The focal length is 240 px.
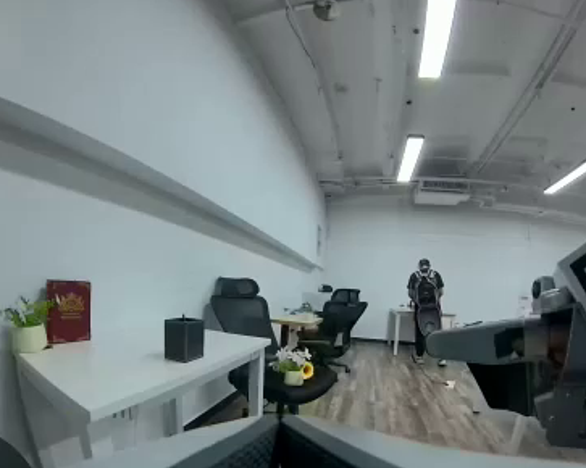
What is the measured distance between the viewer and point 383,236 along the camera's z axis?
494.4 cm

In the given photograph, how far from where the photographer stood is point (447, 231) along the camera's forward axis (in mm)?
4635

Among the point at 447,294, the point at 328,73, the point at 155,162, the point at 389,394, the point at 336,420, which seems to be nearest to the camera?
the point at 155,162

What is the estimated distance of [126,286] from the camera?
95.7cm

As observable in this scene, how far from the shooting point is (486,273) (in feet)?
13.729

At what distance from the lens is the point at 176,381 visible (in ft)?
1.494

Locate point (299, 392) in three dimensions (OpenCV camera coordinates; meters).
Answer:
(0.041, 0.791, 1.047)

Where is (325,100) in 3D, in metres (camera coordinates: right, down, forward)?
(0.367, -1.524, 2.741)

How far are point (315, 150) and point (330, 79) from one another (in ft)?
4.146

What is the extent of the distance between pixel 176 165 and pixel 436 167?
462.0 centimetres

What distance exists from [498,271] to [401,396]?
391.1cm

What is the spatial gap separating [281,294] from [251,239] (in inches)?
38.80

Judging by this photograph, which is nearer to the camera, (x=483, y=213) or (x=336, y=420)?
(x=336, y=420)

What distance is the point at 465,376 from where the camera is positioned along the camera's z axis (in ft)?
7.770

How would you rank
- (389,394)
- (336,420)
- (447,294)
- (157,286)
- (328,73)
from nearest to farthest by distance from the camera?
(157,286), (336,420), (389,394), (328,73), (447,294)

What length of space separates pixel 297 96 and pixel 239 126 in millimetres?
1390

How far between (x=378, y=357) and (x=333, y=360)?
88.7 cm

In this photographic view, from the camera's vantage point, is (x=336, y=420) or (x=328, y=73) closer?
(x=336, y=420)

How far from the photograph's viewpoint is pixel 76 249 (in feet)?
2.477

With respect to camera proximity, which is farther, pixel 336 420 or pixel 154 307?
pixel 336 420

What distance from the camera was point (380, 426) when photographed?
135.7cm

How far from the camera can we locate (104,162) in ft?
2.882

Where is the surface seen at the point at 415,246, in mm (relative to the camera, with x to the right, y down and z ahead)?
(2474, 165, 4721)
